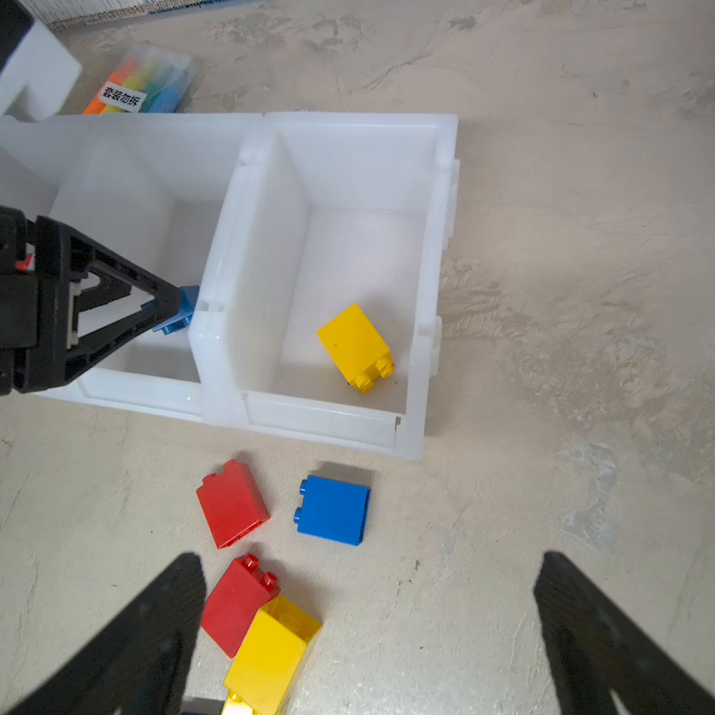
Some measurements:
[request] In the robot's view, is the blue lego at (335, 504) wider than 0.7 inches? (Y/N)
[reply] Y
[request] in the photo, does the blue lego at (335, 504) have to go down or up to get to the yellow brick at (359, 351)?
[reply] up
